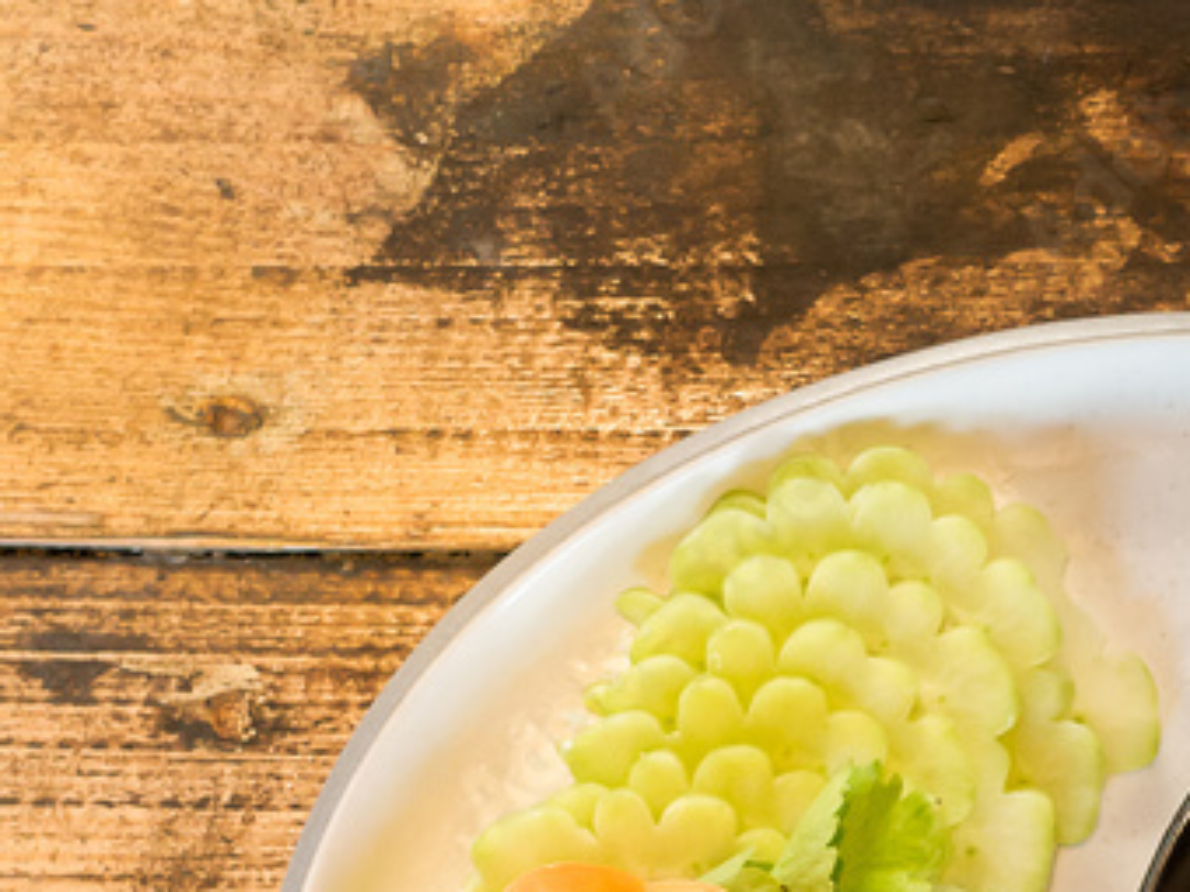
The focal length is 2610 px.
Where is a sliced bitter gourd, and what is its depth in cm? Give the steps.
Position in the image: (848, 683)
Opposite edges: (491, 830), (1128, 655)
Apparent size = sqrt((1128 - 491)**2 + (830 - 655)**2) = 661 px
Physical size ~ 8.9 cm
Distance from the camera = focal length * physical size / apparent size = 2610 * 8.9 / 661 = 35.1 cm
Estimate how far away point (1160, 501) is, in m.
0.369
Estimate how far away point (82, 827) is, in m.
0.412
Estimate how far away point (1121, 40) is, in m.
0.414
